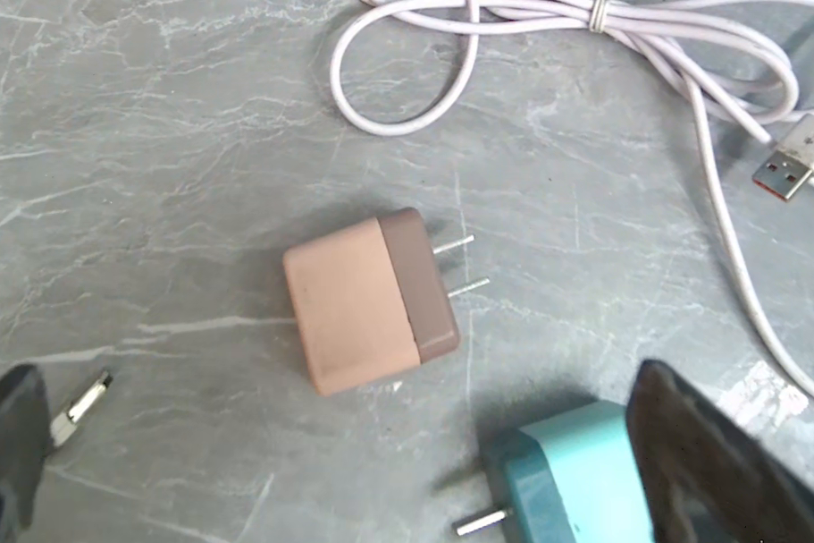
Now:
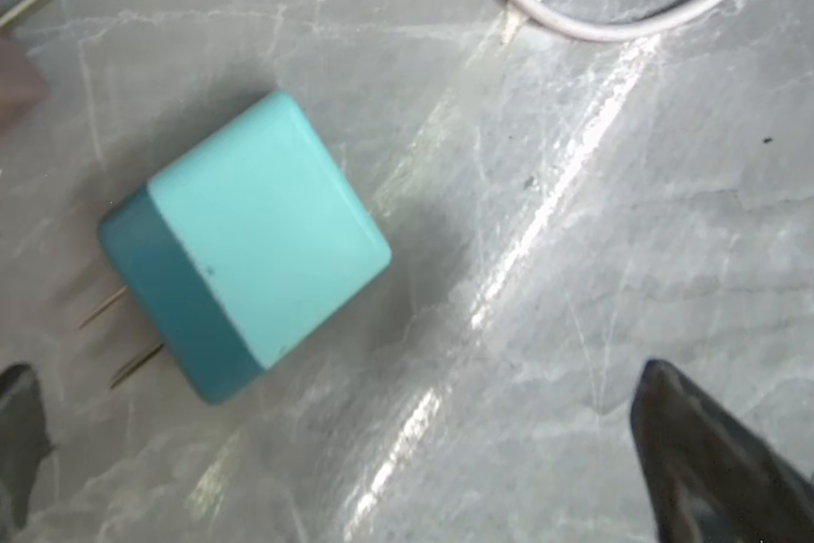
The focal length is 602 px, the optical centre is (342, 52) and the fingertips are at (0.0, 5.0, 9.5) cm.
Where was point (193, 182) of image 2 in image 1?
[572, 454]
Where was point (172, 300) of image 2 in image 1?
[549, 539]
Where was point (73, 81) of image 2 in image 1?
[464, 337]
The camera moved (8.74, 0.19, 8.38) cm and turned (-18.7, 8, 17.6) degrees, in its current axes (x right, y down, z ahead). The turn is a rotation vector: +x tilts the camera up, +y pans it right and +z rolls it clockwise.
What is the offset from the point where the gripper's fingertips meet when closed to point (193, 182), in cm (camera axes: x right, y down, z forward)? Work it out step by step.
Match in image 1: (572, 454)
Lens distortion: small
Corrected for the turn = (572, 454) rotated by (18.7, -8, -17.6) degrees = (523, 146)
Shift in x = 523 − 193 = 330 px
Pixels from centre = 523 − 342 = 181 px
Depth = (focal length × move right − pixels from centre × move ahead) ÷ shift = (602 × 8.74 − 181 × 8.38) ÷ 330 = (5261.48 − 1516.78) ÷ 330 = 3744.7 ÷ 330 = 11.3 cm
Right of the camera = (x − centre x) × depth ÷ focal length = (193 − 342) × 11.3 ÷ 602 = -2.8 cm
Down from the camera = (y − centre y) × depth ÷ focal length = (182 − 52) × 11.3 ÷ 602 = 2.4 cm
From the fingertips = (right, down, depth) − fingertips = (-2.8, 2.4, 11.3) − (0.0, 5.0, 9.5) = (-2.8, -2.6, 1.8) cm
Between the fingers? no
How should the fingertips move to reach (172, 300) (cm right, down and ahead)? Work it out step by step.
Match in image 1: (549, 539)
Lens distortion: small
Corrected for the turn = (549, 539) rotated by (18.7, -8, -17.6) degrees = (518, 211)
Shift in x = 518 − 172 = 346 px
Pixels from centre = 518 − 342 = 176 px
Depth = (focal length × move right − pixels from centre × move ahead) ÷ shift = (602 × 8.74 − 176 × 8.38) ÷ 346 = (5261.48 − 1474.88) ÷ 346 = 3786.6 ÷ 346 = 10.9 cm
Right of the camera ≈ -3.1 cm
Down from the camera ≈ 4.2 cm
From the fingertips = (right, down, depth) − fingertips = (-3.1, 4.2, 10.9) − (0.0, 5.0, 9.5) = (-3.1, -0.8, 1.4) cm
Between the fingers? no
